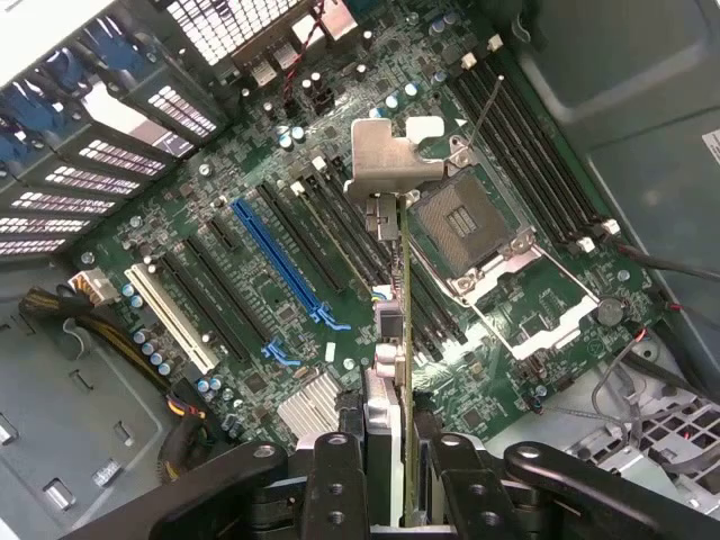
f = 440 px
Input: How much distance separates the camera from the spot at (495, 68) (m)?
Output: 0.292 m, roughly.
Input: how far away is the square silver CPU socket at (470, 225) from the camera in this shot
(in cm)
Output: Looks like 30.4 cm.
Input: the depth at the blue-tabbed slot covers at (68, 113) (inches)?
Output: About 7.3 in.
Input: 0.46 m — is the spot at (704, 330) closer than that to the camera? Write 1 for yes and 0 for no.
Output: 1
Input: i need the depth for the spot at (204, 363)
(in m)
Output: That's 0.295 m.
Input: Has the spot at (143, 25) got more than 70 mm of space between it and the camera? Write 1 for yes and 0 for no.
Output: 1
